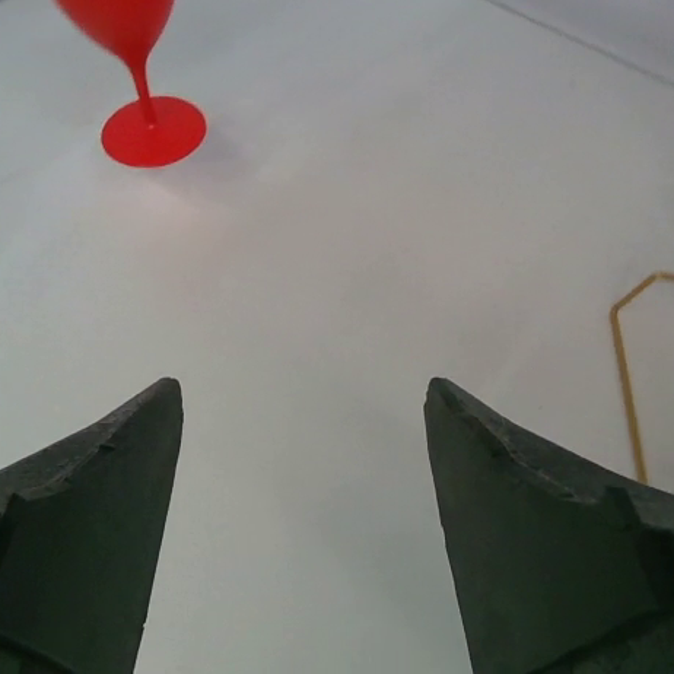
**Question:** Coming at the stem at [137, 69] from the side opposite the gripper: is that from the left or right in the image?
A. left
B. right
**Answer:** A

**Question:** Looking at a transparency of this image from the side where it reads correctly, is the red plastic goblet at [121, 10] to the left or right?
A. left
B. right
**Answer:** A

